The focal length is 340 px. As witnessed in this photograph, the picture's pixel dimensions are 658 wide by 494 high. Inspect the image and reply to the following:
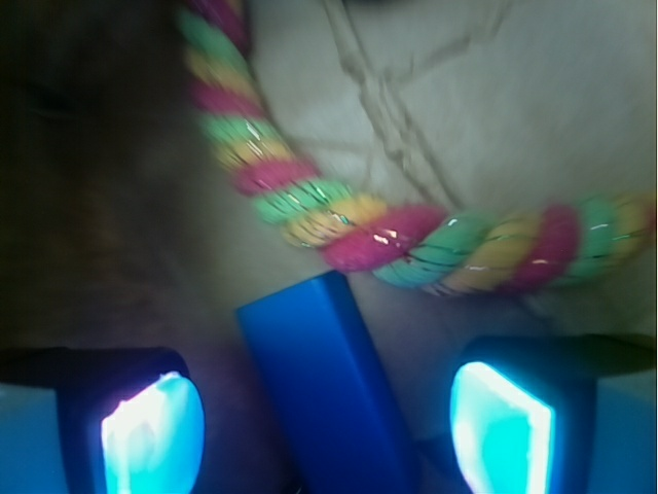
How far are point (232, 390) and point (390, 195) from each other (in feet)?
0.264

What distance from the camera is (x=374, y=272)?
0.244 feet

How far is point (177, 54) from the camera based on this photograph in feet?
0.355

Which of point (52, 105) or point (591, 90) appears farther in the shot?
point (52, 105)

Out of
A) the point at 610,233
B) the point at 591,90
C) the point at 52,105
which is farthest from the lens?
the point at 52,105

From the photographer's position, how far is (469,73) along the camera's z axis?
92mm

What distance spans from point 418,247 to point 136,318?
0.091 metres

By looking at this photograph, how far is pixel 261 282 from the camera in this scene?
10.9 cm

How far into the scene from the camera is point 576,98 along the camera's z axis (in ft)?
0.285

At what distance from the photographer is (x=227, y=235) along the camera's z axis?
0.360 feet

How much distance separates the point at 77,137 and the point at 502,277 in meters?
0.139

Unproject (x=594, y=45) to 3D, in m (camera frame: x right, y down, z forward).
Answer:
(0.079, -0.058, 0.084)

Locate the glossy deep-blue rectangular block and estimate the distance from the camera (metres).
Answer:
[330, 395], 0.092 metres

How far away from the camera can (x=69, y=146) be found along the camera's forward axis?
114 millimetres

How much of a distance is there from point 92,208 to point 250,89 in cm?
6.7

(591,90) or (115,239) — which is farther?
(115,239)

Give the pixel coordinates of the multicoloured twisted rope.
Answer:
(340,211)

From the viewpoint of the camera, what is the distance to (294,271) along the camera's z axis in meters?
0.106

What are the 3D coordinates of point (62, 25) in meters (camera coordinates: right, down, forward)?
(-0.075, -0.067, 0.091)
